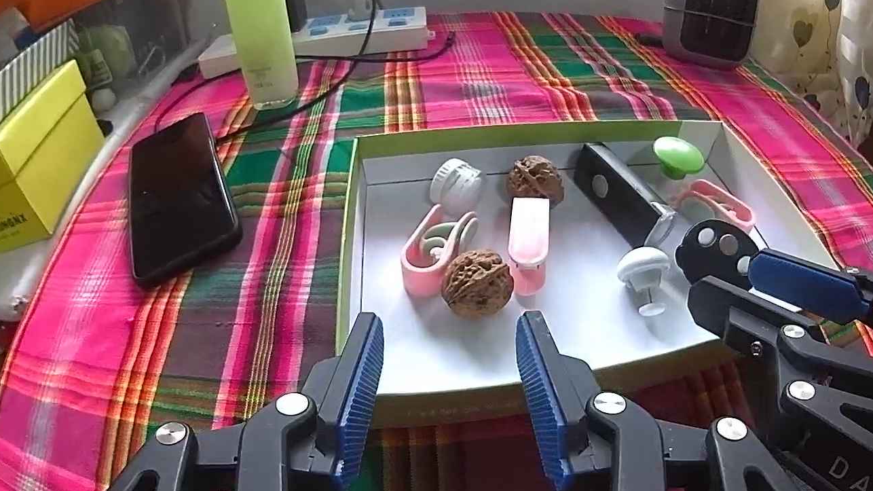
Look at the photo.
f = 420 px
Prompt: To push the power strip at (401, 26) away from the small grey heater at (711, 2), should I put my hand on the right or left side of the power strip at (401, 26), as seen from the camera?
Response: right

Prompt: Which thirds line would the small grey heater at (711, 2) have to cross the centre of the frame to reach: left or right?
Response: left

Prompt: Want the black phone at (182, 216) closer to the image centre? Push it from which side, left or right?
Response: left

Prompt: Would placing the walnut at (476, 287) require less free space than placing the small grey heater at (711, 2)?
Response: yes

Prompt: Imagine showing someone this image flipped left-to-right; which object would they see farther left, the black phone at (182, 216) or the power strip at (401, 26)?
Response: the power strip

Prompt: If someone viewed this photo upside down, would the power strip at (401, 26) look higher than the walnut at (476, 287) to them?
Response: no

